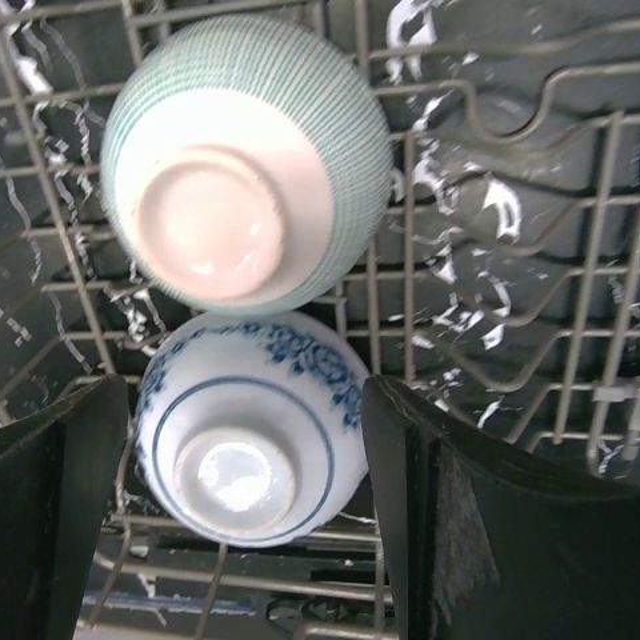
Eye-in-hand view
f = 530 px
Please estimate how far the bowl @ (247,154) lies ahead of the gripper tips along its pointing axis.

Roughly 5.4 centimeters.

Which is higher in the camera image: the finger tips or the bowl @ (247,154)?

The bowl @ (247,154).

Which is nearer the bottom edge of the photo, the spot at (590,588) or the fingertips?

The spot at (590,588).

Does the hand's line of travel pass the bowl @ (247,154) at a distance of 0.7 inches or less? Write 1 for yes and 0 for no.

0

